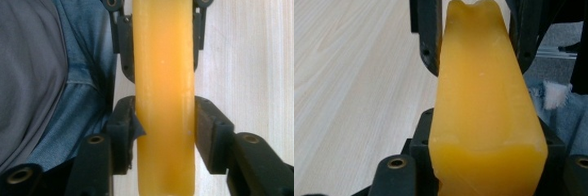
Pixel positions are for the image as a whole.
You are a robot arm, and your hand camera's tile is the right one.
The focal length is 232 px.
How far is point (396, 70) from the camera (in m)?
0.276
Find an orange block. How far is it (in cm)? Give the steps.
Location: (482, 119)
Endpoints: (433, 117), (537, 117)
Size in pixels = 537 − 433 = 104 px
Physical size ≈ 3.0 cm
Depth = focal length × physical size ÷ size in pixels = 232 × 3.0 ÷ 104 = 6.7 cm
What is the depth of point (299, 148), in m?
0.207
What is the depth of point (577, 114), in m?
0.272
